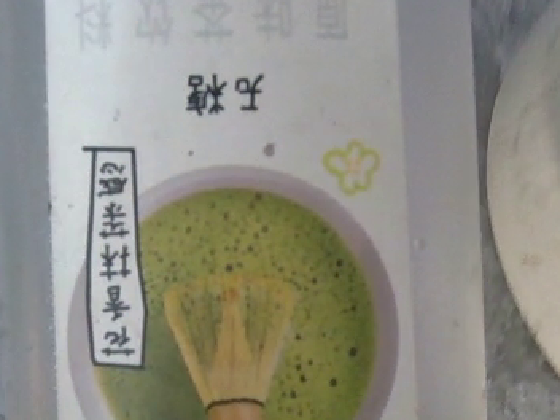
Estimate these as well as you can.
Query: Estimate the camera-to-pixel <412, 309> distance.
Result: 2.4 in
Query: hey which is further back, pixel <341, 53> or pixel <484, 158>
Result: pixel <484, 158>
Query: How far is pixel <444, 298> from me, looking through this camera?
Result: 2.4 in
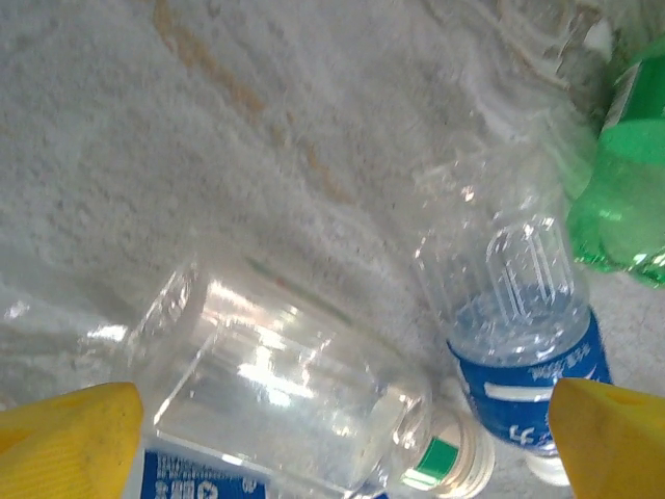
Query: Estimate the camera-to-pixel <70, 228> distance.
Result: 5.7 in
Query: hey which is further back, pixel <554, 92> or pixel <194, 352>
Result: pixel <554, 92>
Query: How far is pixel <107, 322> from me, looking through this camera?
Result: 6.0 in
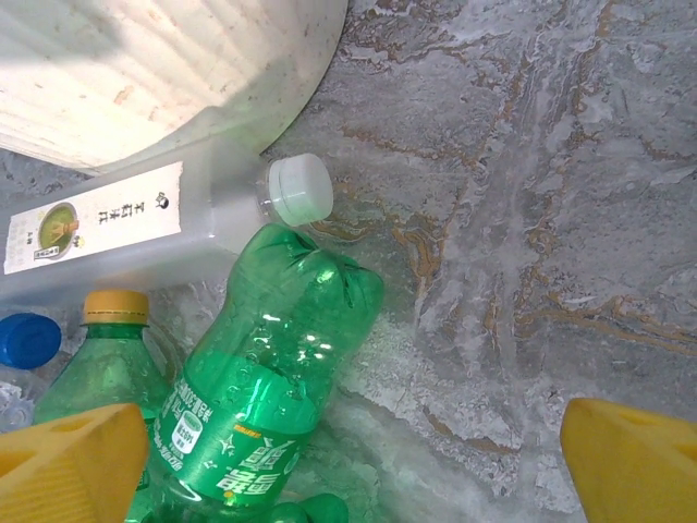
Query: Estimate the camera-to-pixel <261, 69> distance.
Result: 7.8 in
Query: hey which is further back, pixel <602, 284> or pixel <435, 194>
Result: pixel <435, 194>
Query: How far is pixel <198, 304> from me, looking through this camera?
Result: 9.5 in
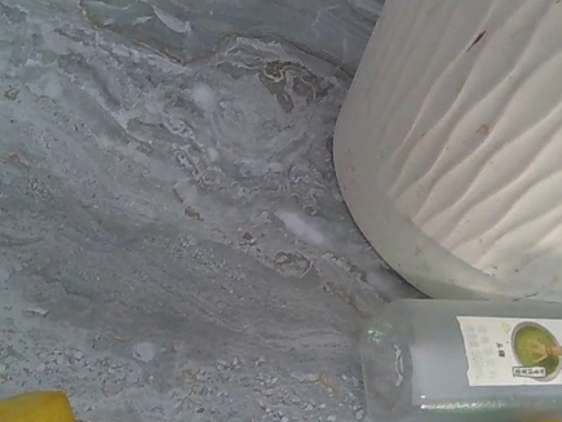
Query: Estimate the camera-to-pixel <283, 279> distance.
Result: 11.3 in
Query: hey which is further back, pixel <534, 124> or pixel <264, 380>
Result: pixel <264, 380>
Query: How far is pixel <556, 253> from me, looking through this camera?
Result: 8.8 in
